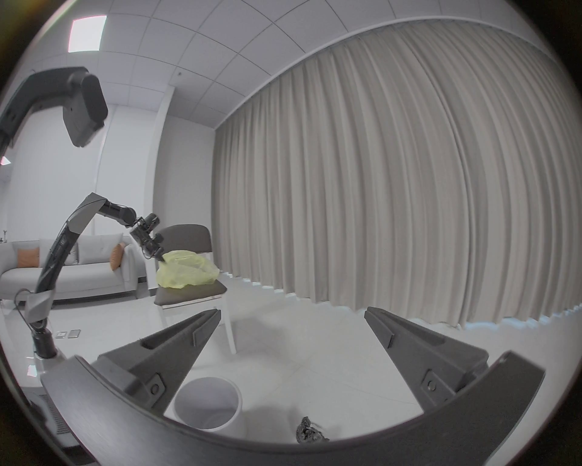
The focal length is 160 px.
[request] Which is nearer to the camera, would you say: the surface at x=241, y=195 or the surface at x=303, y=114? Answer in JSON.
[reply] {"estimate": "surface at x=303, y=114"}
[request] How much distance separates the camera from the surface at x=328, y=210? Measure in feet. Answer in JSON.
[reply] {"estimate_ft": 4.6}
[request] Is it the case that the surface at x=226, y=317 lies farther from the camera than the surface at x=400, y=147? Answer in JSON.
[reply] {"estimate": false}
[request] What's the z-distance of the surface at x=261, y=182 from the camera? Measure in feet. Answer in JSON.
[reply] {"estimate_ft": 6.3}
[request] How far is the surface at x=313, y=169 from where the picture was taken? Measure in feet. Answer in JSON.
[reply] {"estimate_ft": 4.7}
